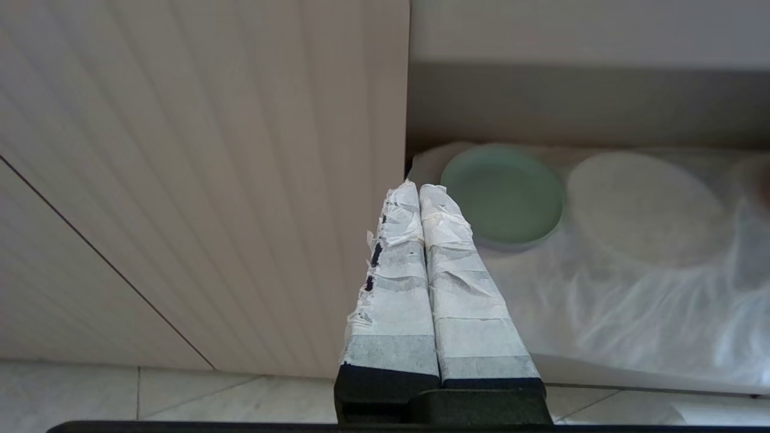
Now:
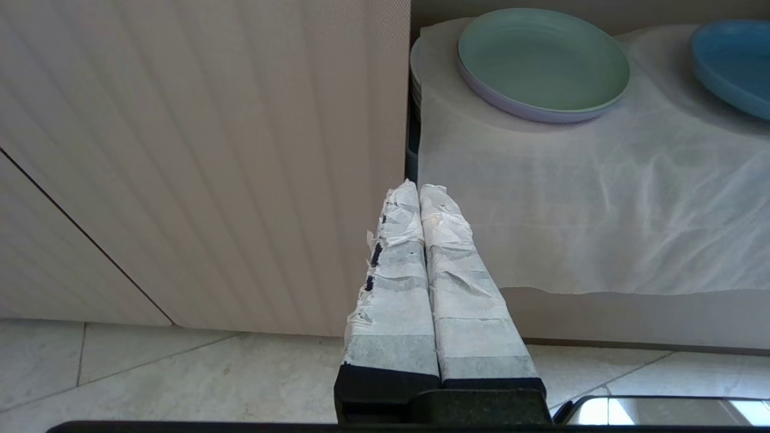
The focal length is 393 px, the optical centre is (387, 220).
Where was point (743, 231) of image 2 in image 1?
[643, 322]
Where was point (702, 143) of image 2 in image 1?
[611, 264]
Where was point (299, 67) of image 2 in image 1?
[331, 244]
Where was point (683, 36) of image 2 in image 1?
[611, 163]
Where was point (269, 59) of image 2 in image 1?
[312, 240]
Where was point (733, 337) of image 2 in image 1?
[663, 381]
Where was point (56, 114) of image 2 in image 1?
[164, 258]
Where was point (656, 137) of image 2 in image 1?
[580, 258]
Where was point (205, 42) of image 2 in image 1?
[272, 232]
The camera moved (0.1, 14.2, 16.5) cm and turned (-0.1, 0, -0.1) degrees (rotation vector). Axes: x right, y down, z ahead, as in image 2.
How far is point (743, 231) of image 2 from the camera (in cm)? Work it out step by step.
Same point in image 1: (643, 322)
Lens distortion: small
Corrected for the turn = (643, 322) rotated by (0.1, 0, 0.1) degrees = (643, 322)
Parallax in x = 643 − 743 = -100 px
Pixels from centre = 643 − 387 = 256 px
Depth = (focal length × move right − pixels from centre × move ahead) ÷ parallax = (393 × 0.1 − 256 × 16.5) ÷ (-100) = (39.3 − 4224) ÷ (-100) = -4184.7 ÷ (-100) = 41.8 cm
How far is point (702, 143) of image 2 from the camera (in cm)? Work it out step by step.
Same point in image 1: (611, 264)
Lens distortion: small
Corrected for the turn = (611, 264) rotated by (0.1, 0, 0.1) degrees = (611, 264)
Parallax in y = 264 − 143 = 121 px
Pixels from centre = 264 − 220 = 44 px
Depth = (focal length × move down − pixels from centre × move ahead) ÷ parallax = (393 × 14.2 − 44 × 16.5) ÷ 121 = (5580.6 − 726) ÷ 121 = 4854.6 ÷ 121 = 40.1 cm
